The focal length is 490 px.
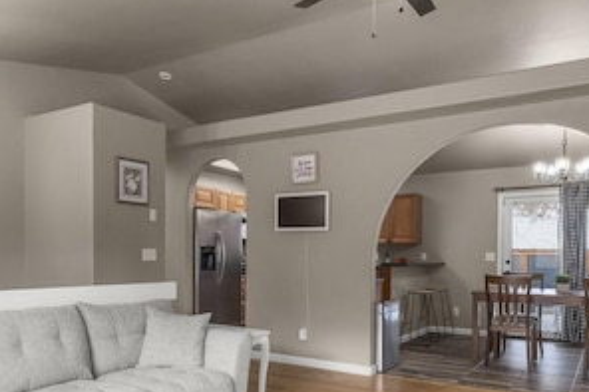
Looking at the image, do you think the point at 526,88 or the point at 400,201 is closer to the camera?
the point at 526,88

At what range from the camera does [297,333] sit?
4.95 meters

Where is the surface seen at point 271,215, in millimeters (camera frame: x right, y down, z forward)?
(-244, 250, 5258)

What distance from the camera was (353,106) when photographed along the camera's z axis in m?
4.56

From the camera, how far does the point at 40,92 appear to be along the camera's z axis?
17.0 feet

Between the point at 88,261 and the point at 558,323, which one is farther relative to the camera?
the point at 558,323

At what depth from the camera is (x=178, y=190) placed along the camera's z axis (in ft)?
19.7

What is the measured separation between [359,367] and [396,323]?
735 mm

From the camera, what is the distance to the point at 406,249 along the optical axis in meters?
7.52

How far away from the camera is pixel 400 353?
555 cm

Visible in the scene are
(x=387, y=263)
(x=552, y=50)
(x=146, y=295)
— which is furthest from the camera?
(x=387, y=263)

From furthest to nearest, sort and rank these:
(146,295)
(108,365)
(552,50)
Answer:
(552,50) → (146,295) → (108,365)

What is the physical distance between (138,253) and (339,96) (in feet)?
8.90

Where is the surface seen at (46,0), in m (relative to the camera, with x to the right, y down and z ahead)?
(-1.72, -1.31, 3.70)

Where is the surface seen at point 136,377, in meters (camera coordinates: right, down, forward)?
(-0.88, 1.02, 2.62)

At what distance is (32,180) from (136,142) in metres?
1.11

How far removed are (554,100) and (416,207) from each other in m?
3.42

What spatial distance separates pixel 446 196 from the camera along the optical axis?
737 centimetres

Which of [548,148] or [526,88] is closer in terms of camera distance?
[526,88]

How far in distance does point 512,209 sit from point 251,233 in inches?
150

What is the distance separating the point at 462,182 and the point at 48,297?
5.91m

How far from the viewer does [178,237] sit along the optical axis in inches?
242

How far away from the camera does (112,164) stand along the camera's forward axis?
4748mm
